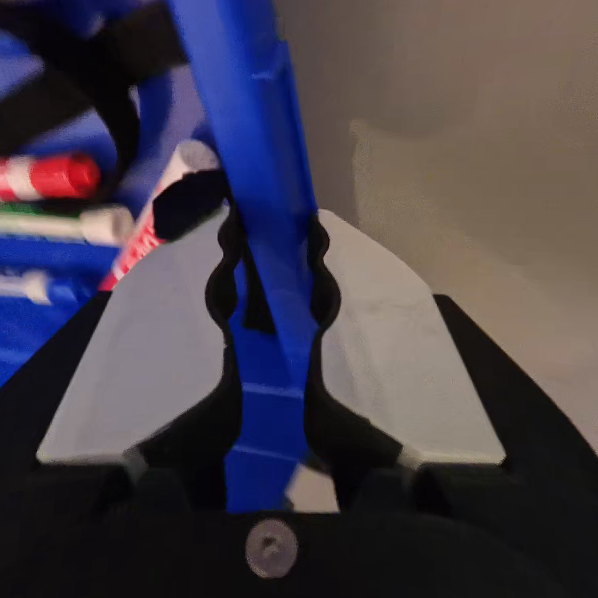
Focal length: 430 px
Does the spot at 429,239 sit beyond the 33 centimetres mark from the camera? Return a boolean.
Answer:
False
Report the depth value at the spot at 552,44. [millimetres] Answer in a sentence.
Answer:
The spot at 552,44 sits 118 millimetres from the camera.
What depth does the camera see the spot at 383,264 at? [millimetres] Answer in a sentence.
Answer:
The spot at 383,264 sits 101 millimetres from the camera.
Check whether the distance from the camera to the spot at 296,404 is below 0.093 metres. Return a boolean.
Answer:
False
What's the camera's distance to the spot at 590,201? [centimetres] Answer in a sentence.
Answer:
Along the camera's viewing axis, the spot at 590,201 is 15.3 centimetres out.
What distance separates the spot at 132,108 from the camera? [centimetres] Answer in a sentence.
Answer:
The spot at 132,108 is at a depth of 14.6 centimetres.
